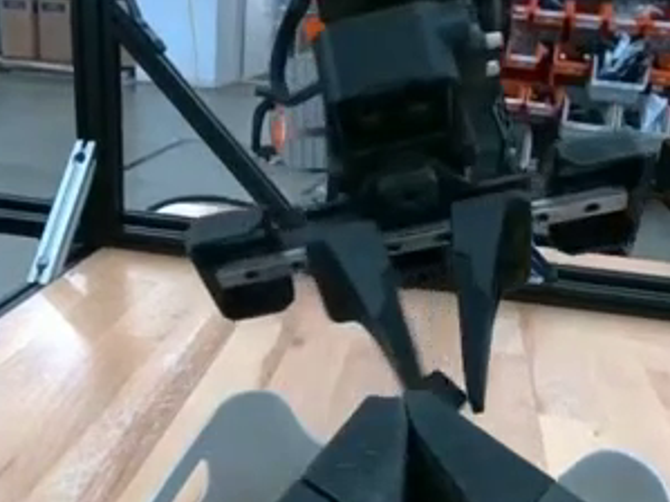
Seen from the camera, which is farther off, the point at (160,126) or the point at (384,1)?
Answer: The point at (160,126), by depth.
Seen from the camera, which is farther off, the point at (52,164) or the point at (81,205)?
Answer: The point at (52,164), by depth.
Seen from the camera, which is farther off, the point at (529,79) or the point at (357,388)?
Answer: The point at (529,79), by depth.
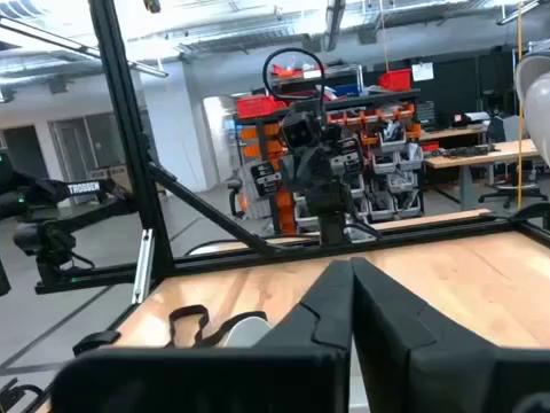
Seen from the camera, which is farther off, the point at (105,62) or the point at (329,32)?
Answer: The point at (329,32), by depth.
